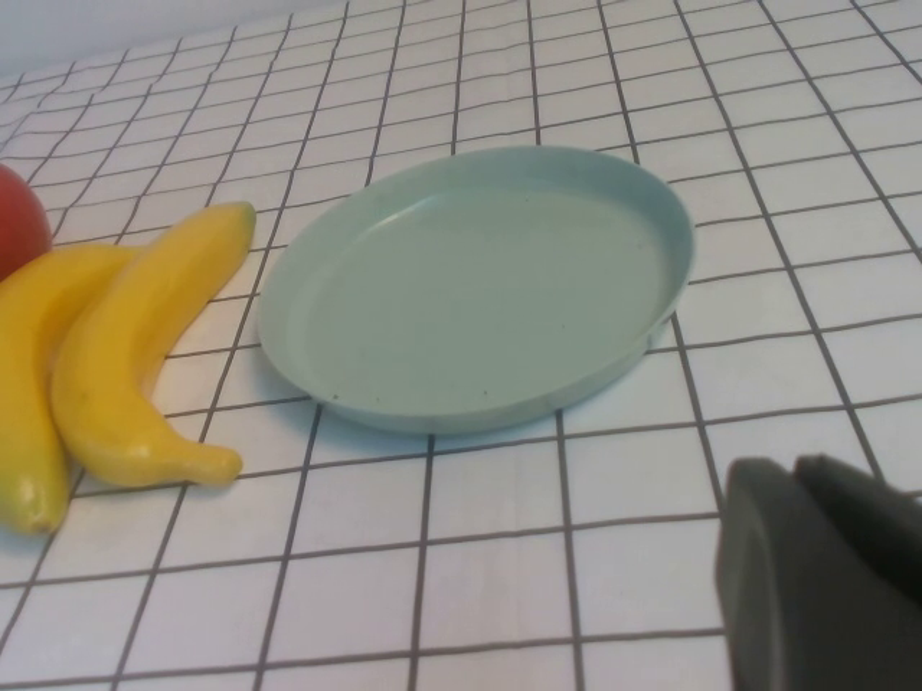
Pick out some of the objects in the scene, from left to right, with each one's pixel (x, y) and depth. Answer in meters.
yellow banana: [39, 301]; 0.405 m
yellow banana: [103, 415]; 0.344 m
light green plate: [486, 290]; 0.405 m

